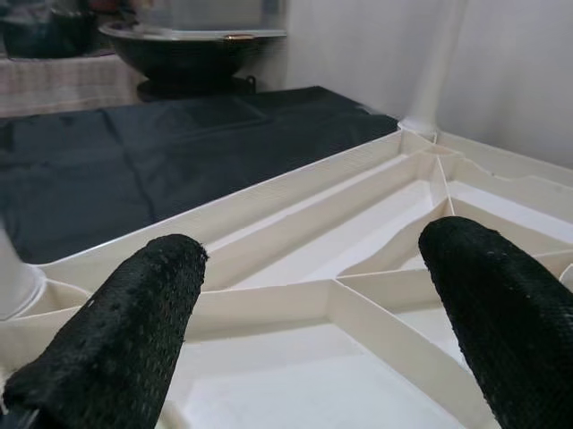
[request] Is the surface at (529, 224) farther from the camera than the surface at (18, 311), or is it the other way around?
[reply] surface at (529, 224)
[request] i need the depth for the surface at (98, 181)
Report lengths in mm. Just the number.
[reply] 386
[request] How far back from the lens is the surface at (482, 351)? Report lengths in mm. Just the number.
[reply] 75
[request] is the camera less than 100 millimeters away from the surface at (260, 389)
[reply] no
[request] Does the camera see the surface at (520, 133) at a greater distance than the surface at (246, 29)?
[reply] no
